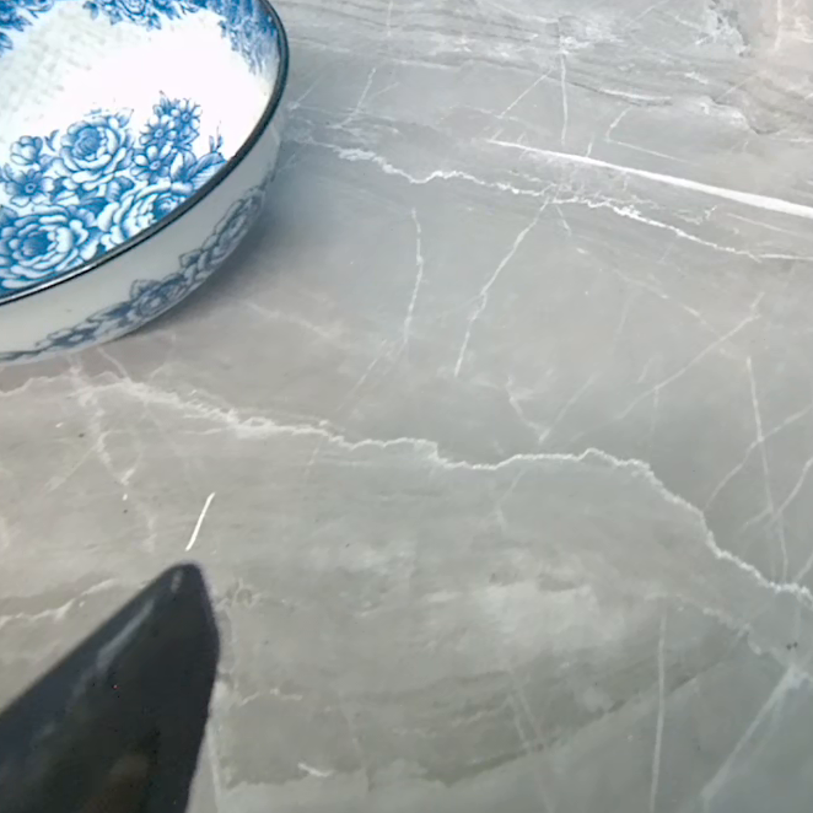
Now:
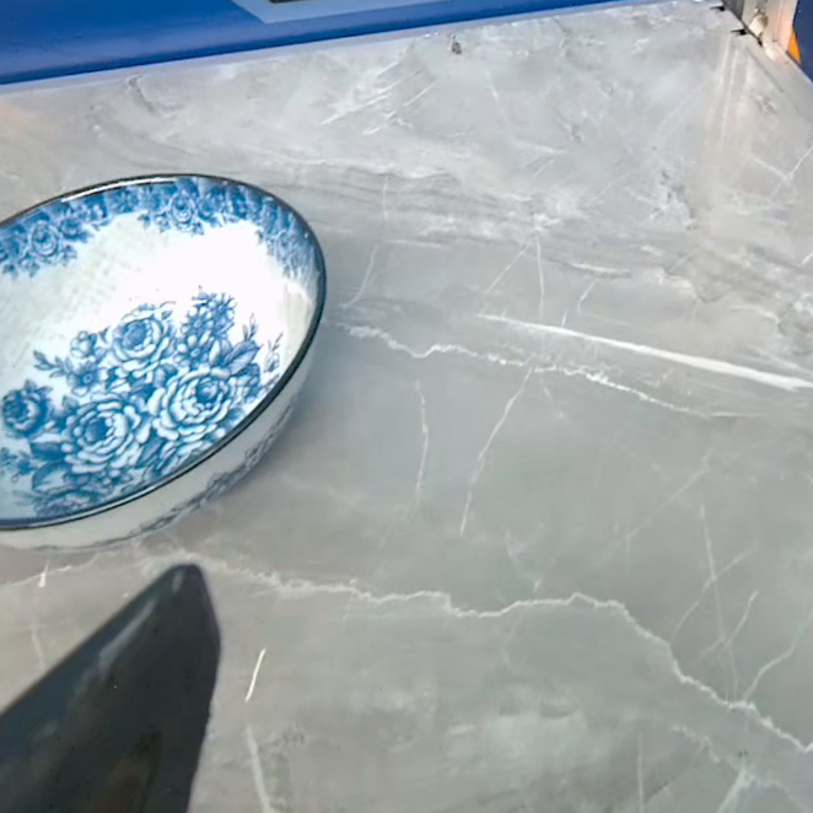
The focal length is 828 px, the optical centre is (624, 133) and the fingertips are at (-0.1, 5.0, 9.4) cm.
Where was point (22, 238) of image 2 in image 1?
out of view
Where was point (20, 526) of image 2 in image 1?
out of view
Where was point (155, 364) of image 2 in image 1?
[109, 176]
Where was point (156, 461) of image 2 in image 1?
[82, 266]
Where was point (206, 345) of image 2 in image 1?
[168, 158]
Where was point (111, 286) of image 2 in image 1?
[57, 86]
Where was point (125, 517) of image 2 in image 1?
[27, 319]
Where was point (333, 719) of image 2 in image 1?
[288, 576]
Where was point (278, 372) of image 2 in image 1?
[221, 165]
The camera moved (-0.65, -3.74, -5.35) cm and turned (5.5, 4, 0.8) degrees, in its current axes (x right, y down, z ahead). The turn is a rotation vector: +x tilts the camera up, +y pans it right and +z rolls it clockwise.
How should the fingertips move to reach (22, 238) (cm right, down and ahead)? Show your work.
Match in image 1: out of view, so can't triangulate
Depth by eye ~ 26.8 cm
Right of the camera ~ -19.5 cm
Down from the camera ~ 3.2 cm
Offset = (right, down, depth) - fingertips = (-19.5, 3.2, 26.8) - (-0.1, 5.0, 9.4) = (-19.4, -1.8, 17.4) cm
Would the fingertips close on that exact spot? no
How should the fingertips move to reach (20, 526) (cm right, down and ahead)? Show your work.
Match in image 1: out of view, so can't triangulate
Depth by eye ~ 19.3 cm
Right of the camera ~ -14.1 cm
Down from the camera ~ 8.6 cm
Offset = (right, down, depth) - fingertips = (-14.1, 8.6, 19.3) - (-0.1, 5.0, 9.4) = (-14.0, 3.6, 9.9) cm
Would the fingertips close on that exact spot? no
